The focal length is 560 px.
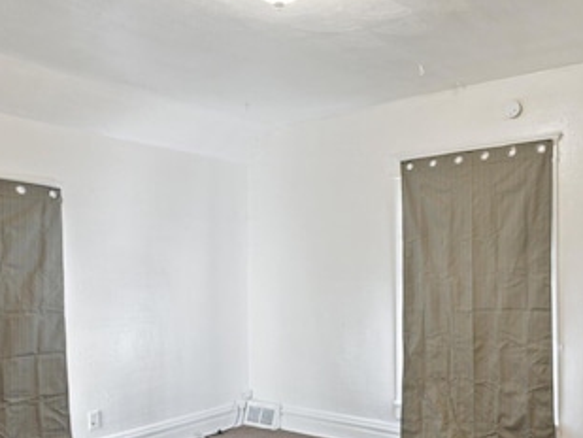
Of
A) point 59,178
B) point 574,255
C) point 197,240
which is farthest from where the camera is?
point 197,240

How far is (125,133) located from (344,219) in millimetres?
1718

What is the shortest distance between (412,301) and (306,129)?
1.79 meters

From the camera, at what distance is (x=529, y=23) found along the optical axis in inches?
113

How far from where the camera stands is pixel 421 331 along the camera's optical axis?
3.84 m

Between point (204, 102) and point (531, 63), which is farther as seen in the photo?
point (204, 102)

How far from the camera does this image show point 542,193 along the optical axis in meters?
3.37

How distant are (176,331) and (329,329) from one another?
4.00 feet

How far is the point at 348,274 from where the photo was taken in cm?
442

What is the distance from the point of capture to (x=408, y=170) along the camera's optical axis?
159 inches

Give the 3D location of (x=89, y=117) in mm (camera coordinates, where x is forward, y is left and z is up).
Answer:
(4178, 1325, 657)

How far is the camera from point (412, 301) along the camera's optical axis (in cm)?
391

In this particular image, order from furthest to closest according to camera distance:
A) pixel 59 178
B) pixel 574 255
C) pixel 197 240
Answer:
1. pixel 197 240
2. pixel 59 178
3. pixel 574 255

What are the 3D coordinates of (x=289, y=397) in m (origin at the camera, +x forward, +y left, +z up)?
(4.76, 0.00, -1.55)

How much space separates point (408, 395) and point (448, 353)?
448 mm

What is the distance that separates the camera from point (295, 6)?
2.86 meters

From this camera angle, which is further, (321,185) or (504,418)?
(321,185)

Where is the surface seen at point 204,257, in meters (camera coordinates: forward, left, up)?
(4.87, 0.69, -0.34)

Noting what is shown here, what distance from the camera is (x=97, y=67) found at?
3810 mm

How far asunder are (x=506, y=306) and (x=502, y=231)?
49 centimetres

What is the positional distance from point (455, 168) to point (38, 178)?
8.91 feet

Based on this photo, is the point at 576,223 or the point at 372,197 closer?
the point at 576,223

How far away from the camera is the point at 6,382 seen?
3.60 m
